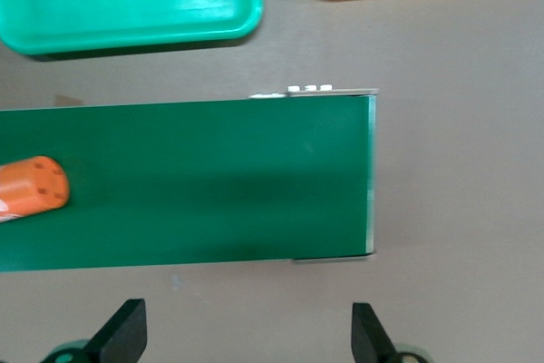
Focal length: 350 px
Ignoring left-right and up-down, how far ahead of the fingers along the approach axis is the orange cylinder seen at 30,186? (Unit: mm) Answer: About 121mm, forward only.
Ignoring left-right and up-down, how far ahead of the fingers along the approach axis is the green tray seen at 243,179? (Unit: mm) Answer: About 159mm, forward only.
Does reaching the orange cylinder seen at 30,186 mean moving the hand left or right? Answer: Pretty sure it's left.
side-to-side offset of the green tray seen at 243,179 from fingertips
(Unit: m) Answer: 0.016m left, more or less.
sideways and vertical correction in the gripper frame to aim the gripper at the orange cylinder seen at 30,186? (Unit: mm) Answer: Shift 184mm left and 43mm up.
